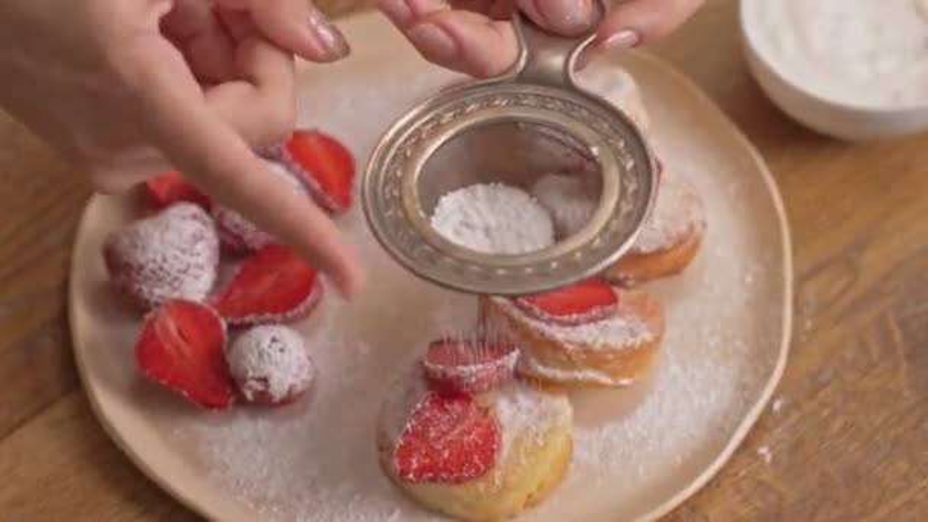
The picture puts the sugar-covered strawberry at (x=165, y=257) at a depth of 0.690 metres.
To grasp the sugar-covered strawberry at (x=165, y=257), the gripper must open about 0.033 metres.
